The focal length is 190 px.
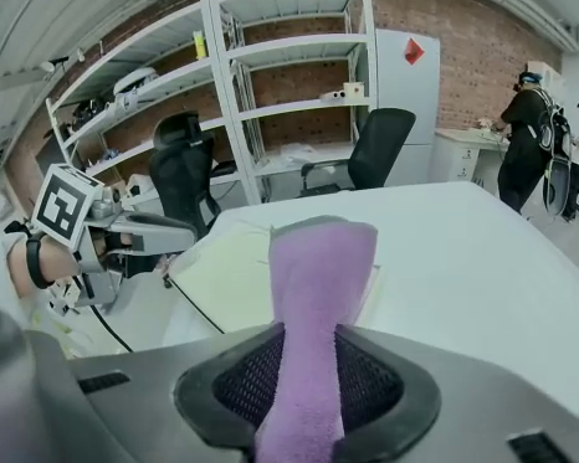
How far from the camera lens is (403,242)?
322mm

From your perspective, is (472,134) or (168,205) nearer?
(168,205)

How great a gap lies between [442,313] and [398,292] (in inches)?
2.82

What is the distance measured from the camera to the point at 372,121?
3.150 feet

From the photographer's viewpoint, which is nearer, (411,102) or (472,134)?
(411,102)

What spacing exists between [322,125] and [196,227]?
1546 mm

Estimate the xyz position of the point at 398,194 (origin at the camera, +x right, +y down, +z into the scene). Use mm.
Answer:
(296, -104, 459)

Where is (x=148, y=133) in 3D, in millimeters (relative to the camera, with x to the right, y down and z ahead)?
(-1657, -1126, 1798)

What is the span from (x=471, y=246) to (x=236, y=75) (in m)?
1.845

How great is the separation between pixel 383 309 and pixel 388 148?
0.796 m

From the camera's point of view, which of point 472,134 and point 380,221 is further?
point 472,134

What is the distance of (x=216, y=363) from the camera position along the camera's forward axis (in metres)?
0.063

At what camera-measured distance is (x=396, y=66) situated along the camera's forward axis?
93.5 cm

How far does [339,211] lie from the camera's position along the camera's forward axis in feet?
1.436

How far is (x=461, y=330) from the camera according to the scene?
0.169m

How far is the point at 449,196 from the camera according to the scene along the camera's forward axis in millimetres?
411

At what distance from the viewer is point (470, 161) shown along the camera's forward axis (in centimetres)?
130.1
